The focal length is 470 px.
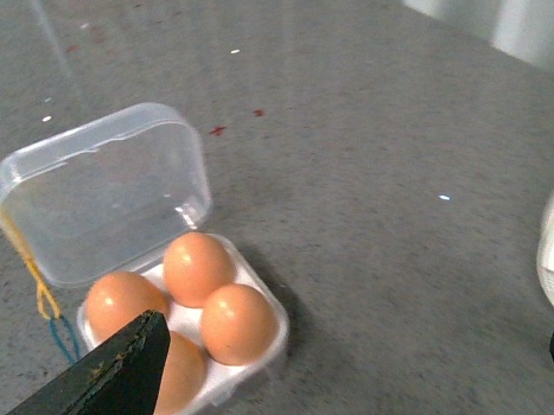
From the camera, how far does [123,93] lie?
514 mm

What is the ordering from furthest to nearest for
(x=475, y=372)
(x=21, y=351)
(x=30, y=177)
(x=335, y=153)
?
(x=335, y=153) → (x=21, y=351) → (x=475, y=372) → (x=30, y=177)

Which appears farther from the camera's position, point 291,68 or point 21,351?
point 291,68

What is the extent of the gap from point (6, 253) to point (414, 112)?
0.371m

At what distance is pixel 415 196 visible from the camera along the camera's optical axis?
1.233 ft

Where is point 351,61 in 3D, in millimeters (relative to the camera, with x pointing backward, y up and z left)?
(-527, 164, -84)

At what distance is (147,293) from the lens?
271mm

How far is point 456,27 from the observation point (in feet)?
1.857

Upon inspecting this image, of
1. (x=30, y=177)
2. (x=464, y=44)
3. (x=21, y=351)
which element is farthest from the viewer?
(x=464, y=44)

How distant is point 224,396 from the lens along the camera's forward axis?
0.811 ft

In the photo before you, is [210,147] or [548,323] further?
[210,147]

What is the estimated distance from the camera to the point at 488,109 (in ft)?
1.472

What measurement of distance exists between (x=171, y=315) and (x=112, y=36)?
452 mm

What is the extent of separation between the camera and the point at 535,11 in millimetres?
478

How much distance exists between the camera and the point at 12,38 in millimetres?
626

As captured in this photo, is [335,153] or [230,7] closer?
[335,153]

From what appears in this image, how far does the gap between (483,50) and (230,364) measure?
1.514 ft

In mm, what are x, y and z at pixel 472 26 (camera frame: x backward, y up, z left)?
(-553, 217, -235)

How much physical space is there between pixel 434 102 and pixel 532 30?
0.148 m

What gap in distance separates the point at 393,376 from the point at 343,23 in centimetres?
46.0

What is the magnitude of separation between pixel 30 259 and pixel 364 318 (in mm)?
196

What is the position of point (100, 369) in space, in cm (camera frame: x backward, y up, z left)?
(-7.9, -2.7, 2.9)

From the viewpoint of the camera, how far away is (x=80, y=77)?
0.544 meters
